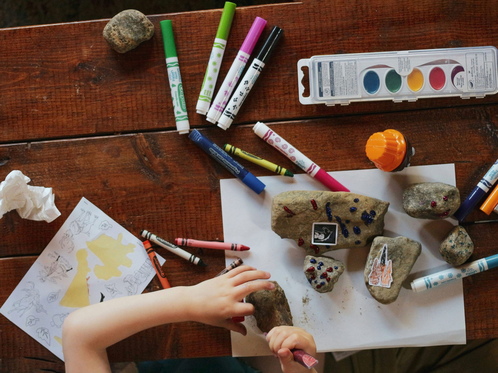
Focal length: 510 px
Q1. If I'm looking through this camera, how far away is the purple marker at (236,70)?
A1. 59.3 centimetres

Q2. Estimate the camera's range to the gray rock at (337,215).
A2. 58.0 centimetres

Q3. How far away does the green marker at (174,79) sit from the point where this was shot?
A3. 59.4 centimetres

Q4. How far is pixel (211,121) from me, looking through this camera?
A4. 59.7 centimetres

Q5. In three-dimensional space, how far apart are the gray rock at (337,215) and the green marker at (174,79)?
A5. 24.4 centimetres

